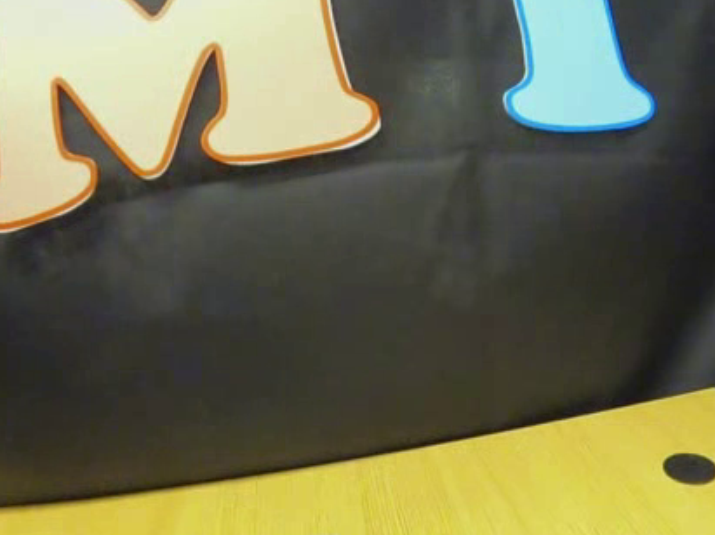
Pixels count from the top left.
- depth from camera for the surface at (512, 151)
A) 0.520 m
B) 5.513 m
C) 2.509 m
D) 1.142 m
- A
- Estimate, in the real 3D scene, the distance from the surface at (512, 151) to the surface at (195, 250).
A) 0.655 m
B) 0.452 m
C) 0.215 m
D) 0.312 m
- D
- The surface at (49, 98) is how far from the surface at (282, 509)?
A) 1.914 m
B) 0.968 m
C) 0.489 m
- C
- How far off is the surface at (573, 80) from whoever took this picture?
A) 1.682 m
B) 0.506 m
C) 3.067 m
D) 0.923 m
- B
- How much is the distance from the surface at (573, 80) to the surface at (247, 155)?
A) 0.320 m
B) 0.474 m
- A
